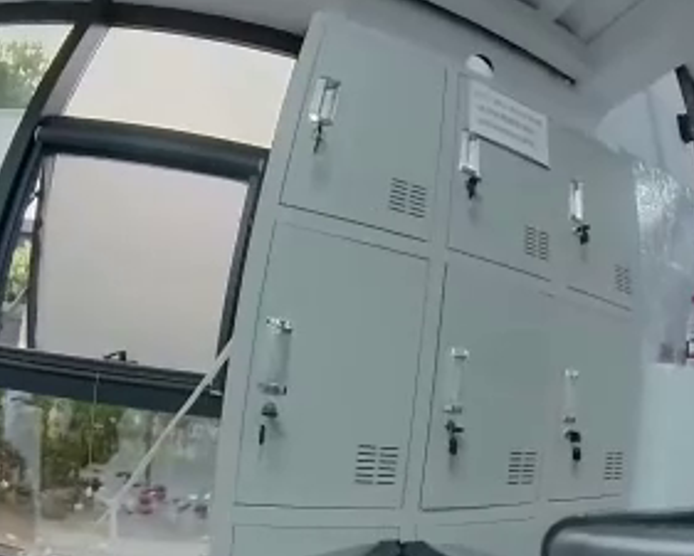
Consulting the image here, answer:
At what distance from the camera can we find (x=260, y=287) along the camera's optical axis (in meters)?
0.545

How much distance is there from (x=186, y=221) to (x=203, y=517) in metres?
1.193

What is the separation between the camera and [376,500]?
50.1 cm

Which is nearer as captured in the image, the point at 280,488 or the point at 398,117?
the point at 280,488

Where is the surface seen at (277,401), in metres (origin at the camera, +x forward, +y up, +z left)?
(0.507, -0.172, 0.101)

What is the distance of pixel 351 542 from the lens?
0.474 m

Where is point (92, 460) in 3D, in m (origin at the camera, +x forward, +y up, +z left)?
(1.125, -0.609, 0.947)

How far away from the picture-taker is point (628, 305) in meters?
0.756

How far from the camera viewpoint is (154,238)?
1.316 m

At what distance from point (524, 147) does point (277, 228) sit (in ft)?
1.843

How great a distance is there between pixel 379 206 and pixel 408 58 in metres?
0.361

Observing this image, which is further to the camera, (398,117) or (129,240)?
(129,240)

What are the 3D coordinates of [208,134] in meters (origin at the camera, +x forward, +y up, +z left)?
(1.385, 0.544, 0.515)

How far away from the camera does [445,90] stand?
74.3 cm

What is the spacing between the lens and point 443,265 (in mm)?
633

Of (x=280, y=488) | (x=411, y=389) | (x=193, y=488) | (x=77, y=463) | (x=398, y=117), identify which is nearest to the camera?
(x=280, y=488)

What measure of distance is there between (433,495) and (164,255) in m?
1.202

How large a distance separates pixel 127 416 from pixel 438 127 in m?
1.317

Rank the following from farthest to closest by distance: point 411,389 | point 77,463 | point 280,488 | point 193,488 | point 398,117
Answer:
point 193,488
point 77,463
point 398,117
point 411,389
point 280,488

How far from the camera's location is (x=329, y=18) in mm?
714

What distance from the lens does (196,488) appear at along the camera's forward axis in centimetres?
134.9

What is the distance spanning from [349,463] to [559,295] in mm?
534

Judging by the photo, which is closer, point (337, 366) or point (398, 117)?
point (337, 366)
